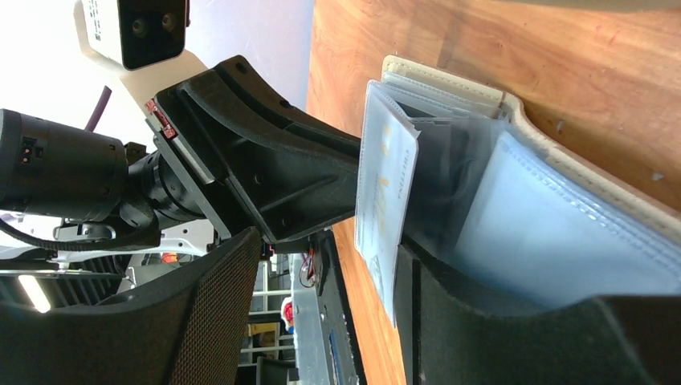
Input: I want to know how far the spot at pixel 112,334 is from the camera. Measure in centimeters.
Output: 5.1 cm
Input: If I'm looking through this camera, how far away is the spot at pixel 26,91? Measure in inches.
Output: 25.0 in
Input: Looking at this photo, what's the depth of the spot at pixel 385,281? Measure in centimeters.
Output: 14.2 cm
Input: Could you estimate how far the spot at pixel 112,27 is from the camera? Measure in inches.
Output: 6.3 in
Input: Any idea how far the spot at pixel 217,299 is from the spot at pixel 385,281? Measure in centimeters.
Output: 7.1 cm
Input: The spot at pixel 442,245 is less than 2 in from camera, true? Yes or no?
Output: no
